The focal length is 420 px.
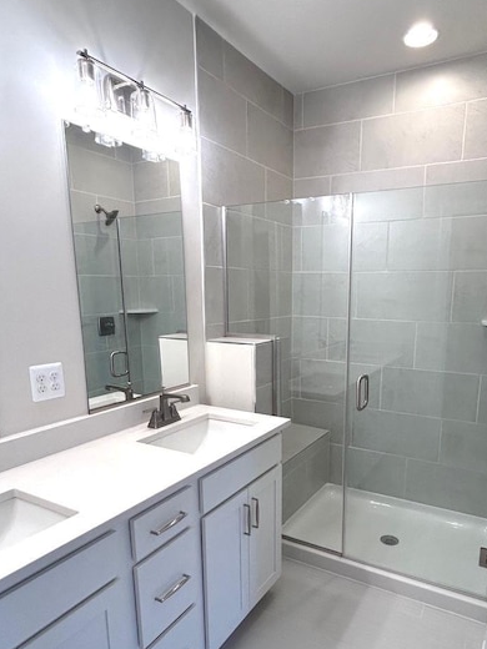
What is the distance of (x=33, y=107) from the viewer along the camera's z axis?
1493mm

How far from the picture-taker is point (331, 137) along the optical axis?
8.67 feet

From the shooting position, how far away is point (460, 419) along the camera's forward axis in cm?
224

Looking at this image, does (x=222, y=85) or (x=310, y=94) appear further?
(x=310, y=94)

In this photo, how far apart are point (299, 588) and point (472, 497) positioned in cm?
117

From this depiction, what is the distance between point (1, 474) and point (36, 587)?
537 millimetres

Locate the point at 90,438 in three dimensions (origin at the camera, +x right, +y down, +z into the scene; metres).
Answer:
(-0.56, 0.44, 1.60)

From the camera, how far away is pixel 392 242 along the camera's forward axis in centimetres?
231

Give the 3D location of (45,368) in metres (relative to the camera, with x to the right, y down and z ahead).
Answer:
(-0.65, 0.17, 1.48)

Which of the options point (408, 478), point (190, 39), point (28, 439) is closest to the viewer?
point (28, 439)

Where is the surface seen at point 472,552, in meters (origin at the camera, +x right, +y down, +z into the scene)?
(1.23, 1.22, 1.95)

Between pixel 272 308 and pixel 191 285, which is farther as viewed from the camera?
pixel 272 308

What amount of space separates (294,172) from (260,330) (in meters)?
1.09

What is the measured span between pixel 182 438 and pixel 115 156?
1.14 metres

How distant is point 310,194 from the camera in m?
2.76

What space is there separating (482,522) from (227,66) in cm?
281

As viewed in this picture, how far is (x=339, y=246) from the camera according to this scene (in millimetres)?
2402

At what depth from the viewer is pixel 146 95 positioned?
1.78 m

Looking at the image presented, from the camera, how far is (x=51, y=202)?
60.2 inches

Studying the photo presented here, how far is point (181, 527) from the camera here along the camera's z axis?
125 cm

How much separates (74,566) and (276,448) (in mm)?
944

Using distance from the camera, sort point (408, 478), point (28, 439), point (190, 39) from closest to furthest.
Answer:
point (28, 439), point (190, 39), point (408, 478)

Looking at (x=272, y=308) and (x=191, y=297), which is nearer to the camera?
(x=191, y=297)
